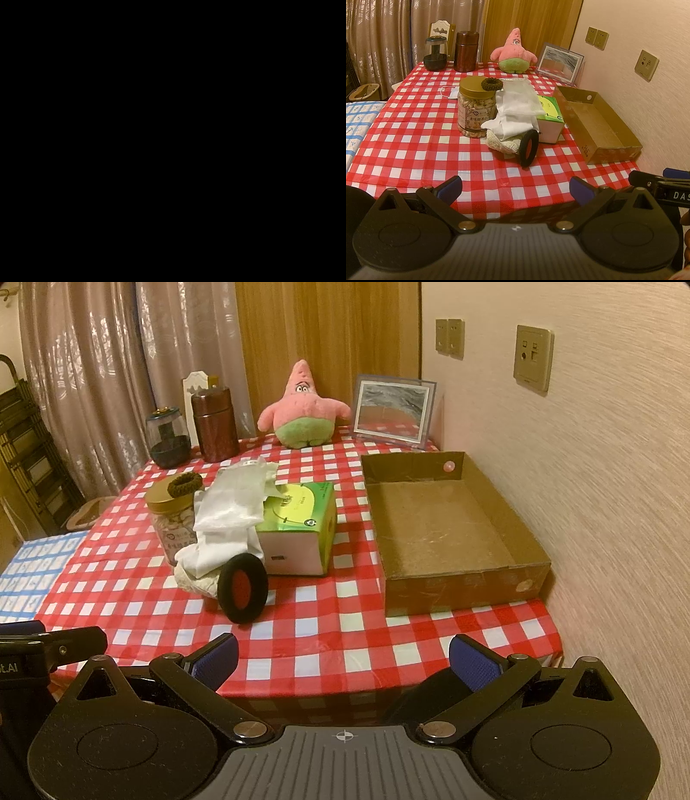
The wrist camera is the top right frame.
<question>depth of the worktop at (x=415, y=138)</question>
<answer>Somewhere near 14.9 in.</answer>
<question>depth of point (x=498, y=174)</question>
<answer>Somewhere near 14.0 in.</answer>
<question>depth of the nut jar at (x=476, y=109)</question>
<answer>Somewhere near 14.6 in.</answer>
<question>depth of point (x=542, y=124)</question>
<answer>Somewhere near 16.0 in.</answer>
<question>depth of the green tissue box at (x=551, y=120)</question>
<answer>Somewhere near 15.7 in.</answer>
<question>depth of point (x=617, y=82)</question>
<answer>Somewhere near 21.3 in.</answer>
